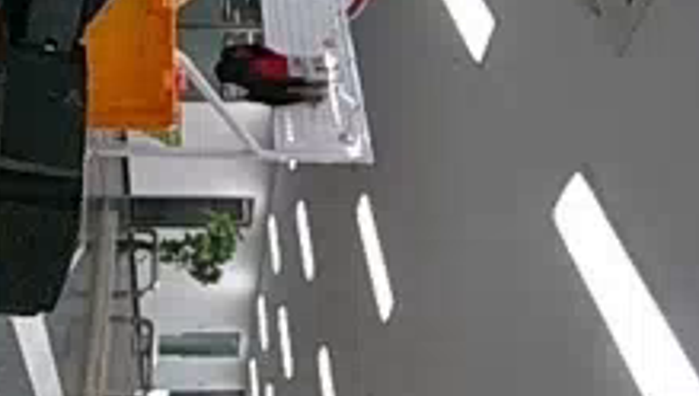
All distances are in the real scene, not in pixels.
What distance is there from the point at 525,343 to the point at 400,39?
3.06 m

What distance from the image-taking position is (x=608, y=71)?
9.996ft

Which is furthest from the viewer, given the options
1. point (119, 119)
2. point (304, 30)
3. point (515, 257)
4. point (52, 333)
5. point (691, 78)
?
point (52, 333)

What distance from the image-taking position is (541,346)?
345.1 centimetres

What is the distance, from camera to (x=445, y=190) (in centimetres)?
478.1

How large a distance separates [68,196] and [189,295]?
9.67 meters

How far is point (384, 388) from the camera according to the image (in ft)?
19.59

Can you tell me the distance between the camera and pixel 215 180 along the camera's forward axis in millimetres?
9854

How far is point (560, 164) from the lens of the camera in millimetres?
3378

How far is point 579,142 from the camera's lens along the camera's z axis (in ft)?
10.59

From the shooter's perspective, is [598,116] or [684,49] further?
[598,116]

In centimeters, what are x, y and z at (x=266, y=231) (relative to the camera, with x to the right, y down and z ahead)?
(-117.4, 46.8, 953.6)

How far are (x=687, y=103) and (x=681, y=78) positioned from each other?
104 millimetres

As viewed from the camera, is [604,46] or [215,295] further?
[215,295]

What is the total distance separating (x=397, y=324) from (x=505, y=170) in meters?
2.11

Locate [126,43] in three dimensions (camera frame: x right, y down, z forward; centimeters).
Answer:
(-23.8, -16.5, 71.8)

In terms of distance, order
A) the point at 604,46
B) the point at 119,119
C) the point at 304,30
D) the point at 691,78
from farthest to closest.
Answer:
1. the point at 604,46
2. the point at 691,78
3. the point at 304,30
4. the point at 119,119

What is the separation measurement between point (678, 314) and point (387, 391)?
3605mm

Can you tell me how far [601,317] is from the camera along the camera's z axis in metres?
2.98

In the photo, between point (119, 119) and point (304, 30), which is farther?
point (304, 30)

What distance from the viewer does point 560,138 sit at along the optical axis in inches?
133.61

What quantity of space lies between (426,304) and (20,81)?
493.8cm

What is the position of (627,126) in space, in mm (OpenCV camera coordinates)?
(1044, -270, 2892)
